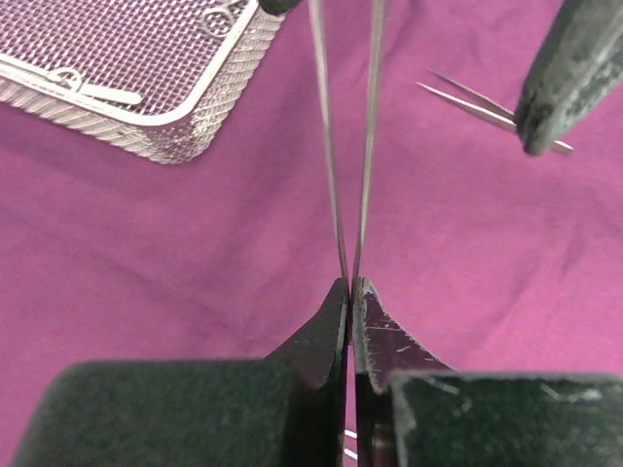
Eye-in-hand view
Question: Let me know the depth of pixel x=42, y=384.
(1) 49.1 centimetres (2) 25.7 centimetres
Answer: 2

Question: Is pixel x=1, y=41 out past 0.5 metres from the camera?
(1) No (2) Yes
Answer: 1

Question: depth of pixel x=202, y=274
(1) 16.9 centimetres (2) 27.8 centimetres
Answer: 2

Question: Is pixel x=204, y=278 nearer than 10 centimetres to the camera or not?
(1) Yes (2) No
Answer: 2

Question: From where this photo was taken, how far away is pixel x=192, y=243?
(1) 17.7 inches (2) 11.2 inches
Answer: 2

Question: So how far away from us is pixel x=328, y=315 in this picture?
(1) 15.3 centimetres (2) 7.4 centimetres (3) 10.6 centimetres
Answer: 3

